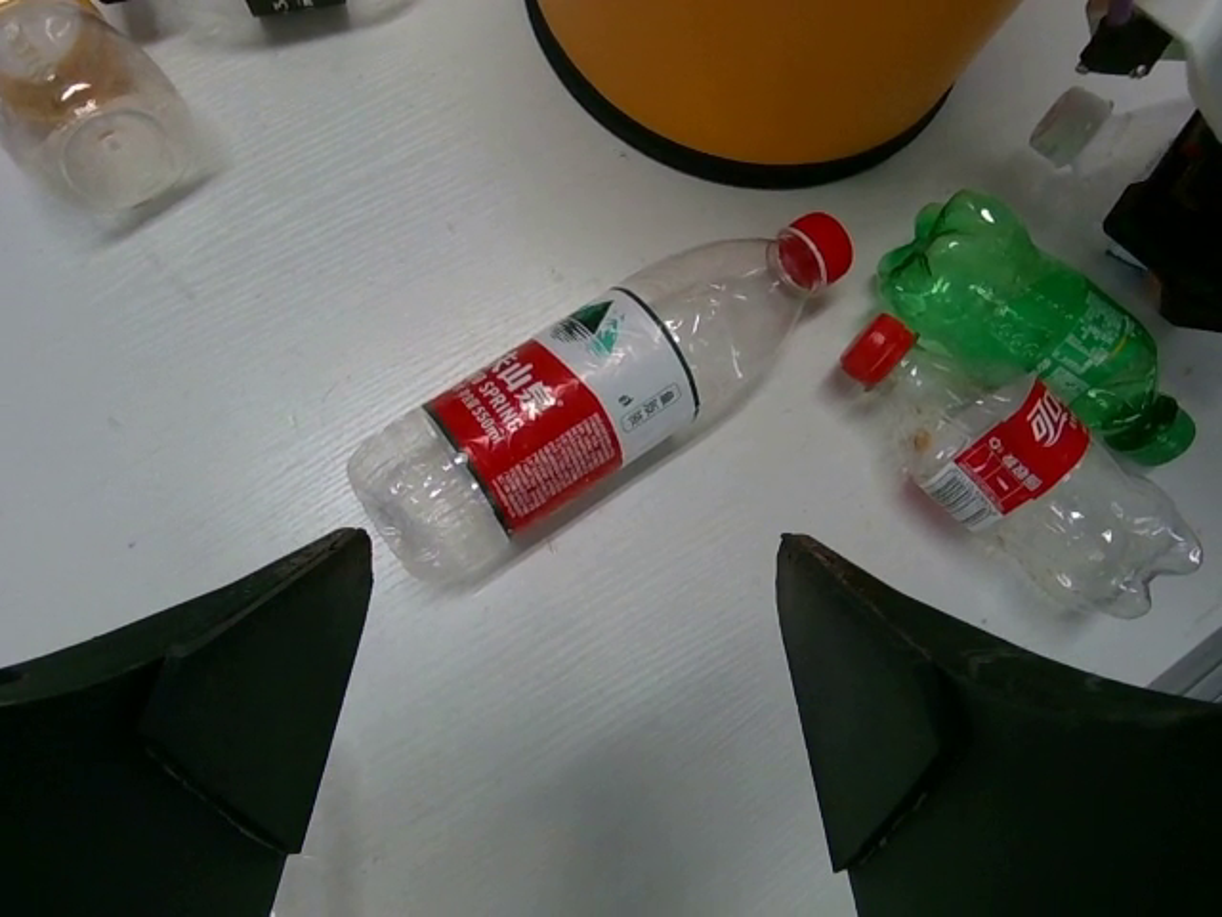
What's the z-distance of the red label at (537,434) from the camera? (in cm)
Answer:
26.8 cm
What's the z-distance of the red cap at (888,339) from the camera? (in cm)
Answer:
31.1 cm
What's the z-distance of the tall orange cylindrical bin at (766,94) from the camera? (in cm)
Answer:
30.3 cm
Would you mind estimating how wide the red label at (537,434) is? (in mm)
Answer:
51 mm
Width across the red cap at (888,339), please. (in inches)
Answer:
0.8 in
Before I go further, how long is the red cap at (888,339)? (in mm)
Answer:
29 mm
